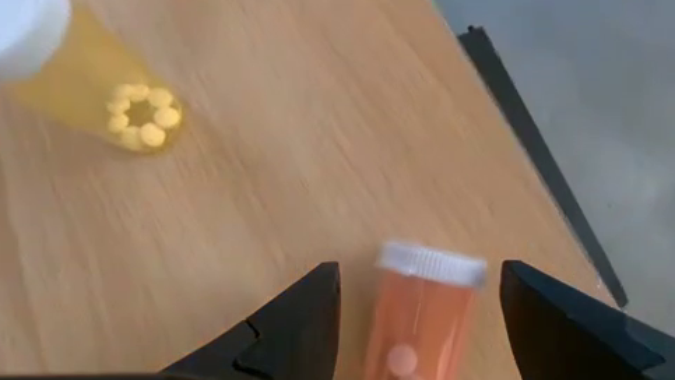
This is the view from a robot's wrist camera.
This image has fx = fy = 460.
**For reaching the white cap at pixel x=411, y=259, does the yellow medicine bottle at pixel x=17, y=42 go up or down in the picture?**
down

**As the image shows it, is the white cap at pixel x=411, y=259 left or right of the yellow medicine bottle at pixel x=17, y=42?**
right

**Keeping the yellow medicine bottle at pixel x=17, y=42 where it is, which way must the pink medicine bottle at pixel x=433, y=278 be moved to reach it, right or left?**
left

**Is the yellow medicine bottle at pixel x=17, y=42 at a smaller or larger distance from the camera than the pink medicine bottle at pixel x=433, y=278? Say closer or farther.**
closer

**Which is it for the yellow medicine bottle at pixel x=17, y=42 to reach the white cap at pixel x=411, y=259: farther from the camera, or closer to it?**
farther

**If the robot picked up the pink medicine bottle at pixel x=433, y=278, which way would it have to carry it in the image to reach the yellow medicine bottle at pixel x=17, y=42, down or up?**
up

